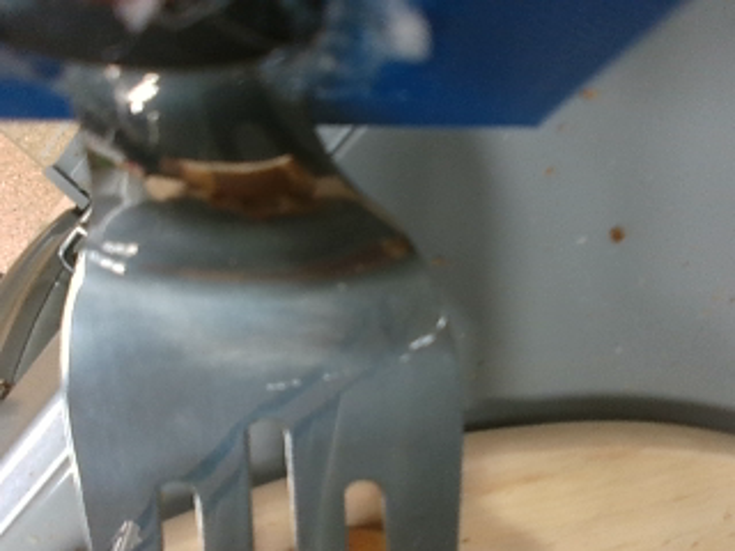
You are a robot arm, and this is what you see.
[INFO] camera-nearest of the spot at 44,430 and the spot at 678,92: The spot at 678,92
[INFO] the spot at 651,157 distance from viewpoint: 4.6in
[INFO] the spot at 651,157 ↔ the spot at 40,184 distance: 13.1in
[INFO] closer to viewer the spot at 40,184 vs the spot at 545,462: The spot at 545,462
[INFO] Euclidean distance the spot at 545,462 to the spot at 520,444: 0.2in
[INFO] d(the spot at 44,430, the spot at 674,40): 5.1in
